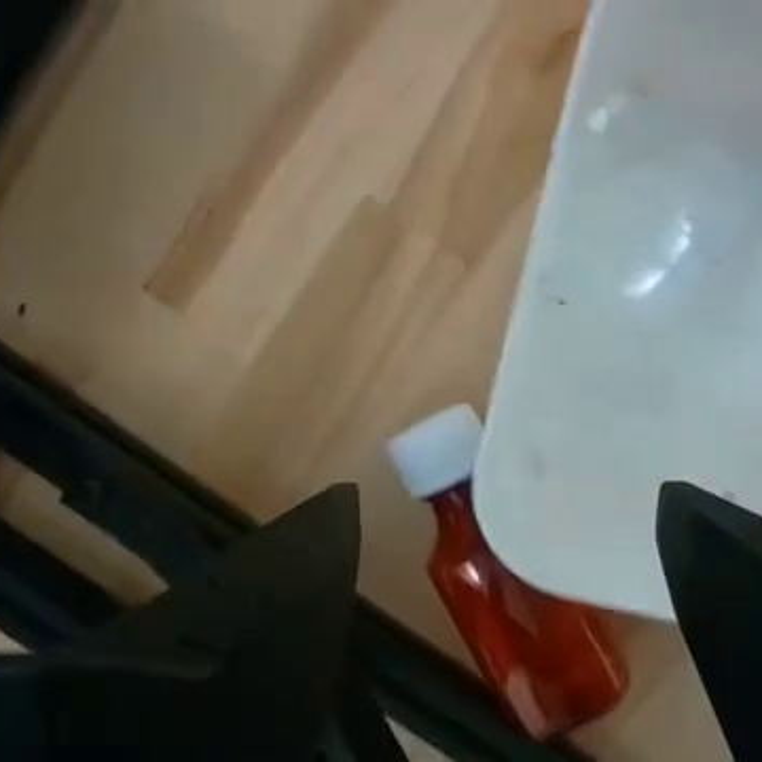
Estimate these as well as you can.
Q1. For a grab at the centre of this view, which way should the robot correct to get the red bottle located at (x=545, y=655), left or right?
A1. Right.

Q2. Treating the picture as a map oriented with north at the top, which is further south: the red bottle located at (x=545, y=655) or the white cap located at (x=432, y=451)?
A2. The red bottle.

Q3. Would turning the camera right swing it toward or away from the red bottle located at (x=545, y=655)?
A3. Toward.

